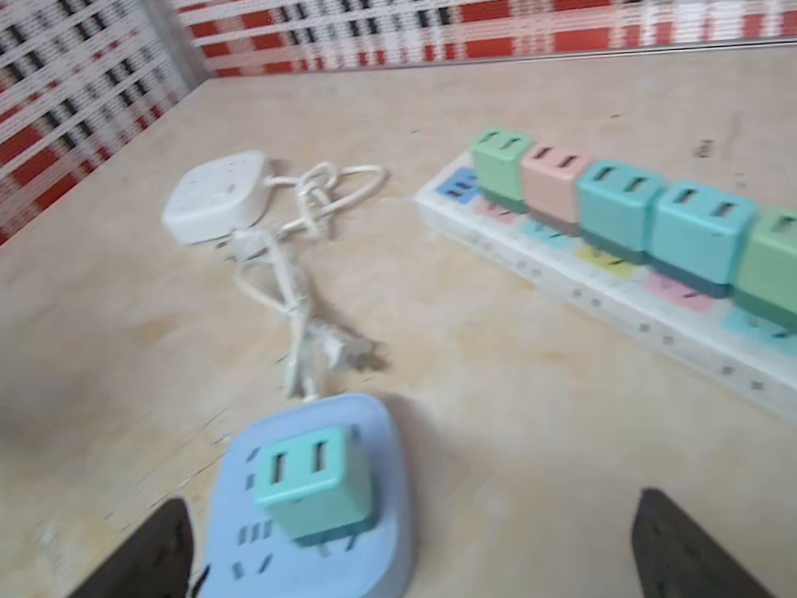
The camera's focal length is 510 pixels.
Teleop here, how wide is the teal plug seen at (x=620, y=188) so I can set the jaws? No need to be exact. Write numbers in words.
Four centimetres.
